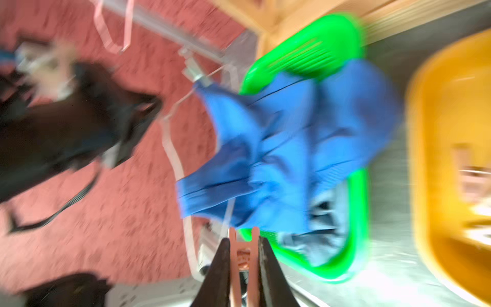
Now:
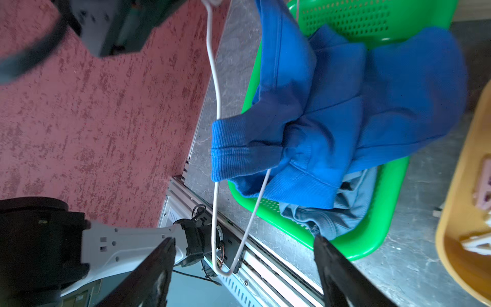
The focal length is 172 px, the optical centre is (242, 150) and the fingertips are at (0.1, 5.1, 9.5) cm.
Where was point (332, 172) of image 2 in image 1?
[295, 196]
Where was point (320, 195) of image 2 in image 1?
[294, 219]
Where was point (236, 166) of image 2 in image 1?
[196, 204]
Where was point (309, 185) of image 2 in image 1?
[284, 211]
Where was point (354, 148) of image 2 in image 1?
[308, 173]
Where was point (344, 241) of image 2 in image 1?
[336, 262]
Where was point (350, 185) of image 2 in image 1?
[328, 205]
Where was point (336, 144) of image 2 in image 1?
[292, 172]
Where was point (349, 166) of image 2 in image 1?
[312, 189]
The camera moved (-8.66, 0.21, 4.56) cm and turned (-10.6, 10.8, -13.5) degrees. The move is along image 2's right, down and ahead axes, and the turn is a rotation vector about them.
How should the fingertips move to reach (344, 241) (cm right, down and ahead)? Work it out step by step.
Match in image 1: (336, 262)
Lens distortion: small
Without the rotation = (336, 262) rotated by (10.6, -10.8, 13.5) degrees = (271, 228)
Disparity in x = 271 - 344 = -73 px
Pixels from centre = 271 - 242 = 29 px
Depth = (focal length * move right - pixels from centre * move ahead) / disparity = (172 * (-8.66) - 29 * 4.56) / (-73) = (-1489.52 - 132.24) / (-73) = -1621.76 / (-73) = 22.2 cm
Right of the camera: about 13.2 cm
Down from the camera: about 11.1 cm
Offset = (right, down, depth) - fingertips = (13.2, 11.1, 22.2) - (0.1, 5.1, 9.5) = (13.1, 6.0, 12.7) cm
Between the fingers? no
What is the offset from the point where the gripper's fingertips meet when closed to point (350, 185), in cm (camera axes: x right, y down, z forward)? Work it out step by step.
Match in image 1: (328, 205)
Lens distortion: small
Without the rotation = (328, 205) rotated by (10.6, -10.8, 13.5) degrees = (278, 182)
Disparity in x = 278 - 350 = -72 px
Pixels from centre = 278 - 242 = 36 px
Depth = (focal length * move right - pixels from centre * move ahead) / disparity = (172 * (-8.66) - 36 * 4.56) / (-72) = (-1489.52 - 164.16) / (-72) = -1653.68 / (-72) = 23.0 cm
Right of the camera: about 14.5 cm
Down from the camera: about 4.4 cm
Offset = (right, down, depth) - fingertips = (14.5, 4.4, 23.0) - (0.1, 5.1, 9.5) = (14.4, -0.7, 13.5) cm
Between the fingers? no
